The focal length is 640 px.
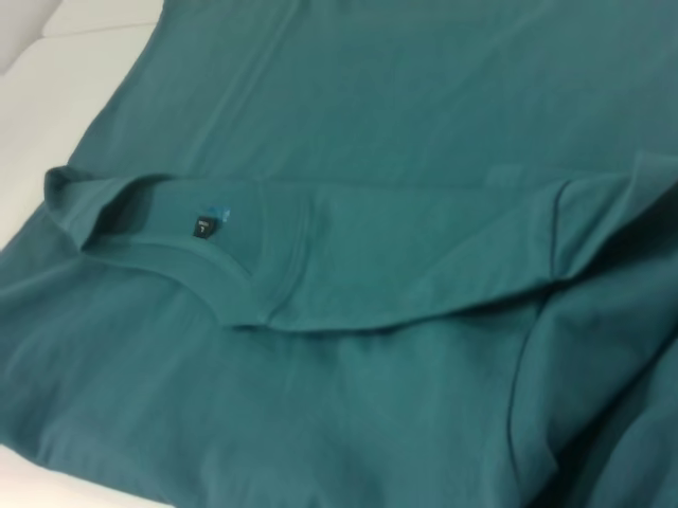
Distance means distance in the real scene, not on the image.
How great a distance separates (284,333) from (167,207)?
159mm

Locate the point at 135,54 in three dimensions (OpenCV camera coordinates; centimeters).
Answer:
(-20.3, -19.6, 62.6)

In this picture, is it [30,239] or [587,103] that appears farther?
[30,239]

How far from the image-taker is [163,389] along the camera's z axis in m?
0.345

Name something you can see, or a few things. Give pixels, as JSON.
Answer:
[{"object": "shirt", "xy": [350, 402]}]

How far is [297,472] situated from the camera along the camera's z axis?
0.907ft

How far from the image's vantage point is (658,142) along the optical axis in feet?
0.933

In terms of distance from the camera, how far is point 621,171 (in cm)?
28.5

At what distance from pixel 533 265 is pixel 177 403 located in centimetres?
19.2

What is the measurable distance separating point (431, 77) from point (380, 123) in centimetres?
4.0

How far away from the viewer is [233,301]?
1.171 feet

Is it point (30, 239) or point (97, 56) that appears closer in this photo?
point (30, 239)

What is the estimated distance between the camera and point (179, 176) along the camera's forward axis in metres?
0.464

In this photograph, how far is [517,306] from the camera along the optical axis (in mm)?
277

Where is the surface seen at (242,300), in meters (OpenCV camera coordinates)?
(-0.057, 0.024, 0.354)

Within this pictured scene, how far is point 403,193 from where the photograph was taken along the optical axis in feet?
1.121

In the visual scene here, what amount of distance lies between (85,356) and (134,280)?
0.054 metres

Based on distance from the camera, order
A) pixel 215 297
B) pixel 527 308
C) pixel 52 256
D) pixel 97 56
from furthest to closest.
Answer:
pixel 97 56 > pixel 52 256 > pixel 215 297 > pixel 527 308
